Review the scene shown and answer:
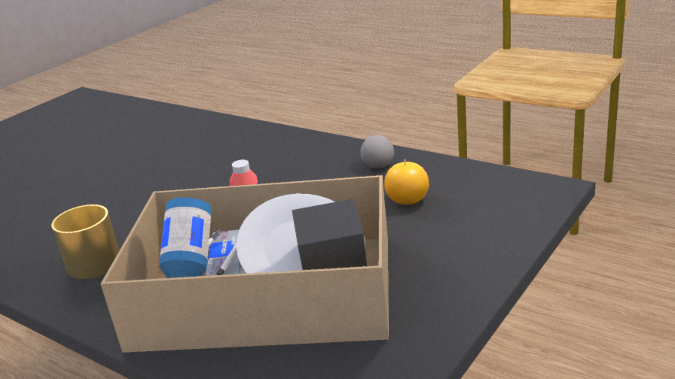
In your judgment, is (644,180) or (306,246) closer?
(306,246)

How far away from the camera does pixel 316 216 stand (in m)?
1.04

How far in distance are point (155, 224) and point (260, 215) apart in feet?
0.65

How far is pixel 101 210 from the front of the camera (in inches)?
49.49

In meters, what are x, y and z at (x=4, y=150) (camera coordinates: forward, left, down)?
(1.768, 0.803, -0.093)

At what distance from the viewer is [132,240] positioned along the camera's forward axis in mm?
1103

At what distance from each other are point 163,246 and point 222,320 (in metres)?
0.15

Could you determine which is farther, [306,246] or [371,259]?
[371,259]

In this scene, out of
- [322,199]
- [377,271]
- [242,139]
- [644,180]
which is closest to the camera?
[377,271]

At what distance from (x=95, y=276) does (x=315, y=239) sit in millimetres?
440

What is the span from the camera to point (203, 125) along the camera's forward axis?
1774mm

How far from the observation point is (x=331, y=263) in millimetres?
1038

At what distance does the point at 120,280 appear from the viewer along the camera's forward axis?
1.05m

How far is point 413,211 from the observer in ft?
4.28

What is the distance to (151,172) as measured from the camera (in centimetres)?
156.8

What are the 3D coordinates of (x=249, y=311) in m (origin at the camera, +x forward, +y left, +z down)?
(0.999, 0.119, 0.167)

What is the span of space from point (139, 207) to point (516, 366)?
102.1 cm

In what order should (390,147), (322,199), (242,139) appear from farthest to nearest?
(242,139) → (390,147) → (322,199)

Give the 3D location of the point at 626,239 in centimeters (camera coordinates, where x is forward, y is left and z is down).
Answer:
(228.7, -90.0, 15.6)

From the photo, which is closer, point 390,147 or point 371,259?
point 371,259

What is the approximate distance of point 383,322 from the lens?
0.99 m

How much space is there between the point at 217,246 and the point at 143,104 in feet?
3.01

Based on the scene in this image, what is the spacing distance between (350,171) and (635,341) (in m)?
0.95
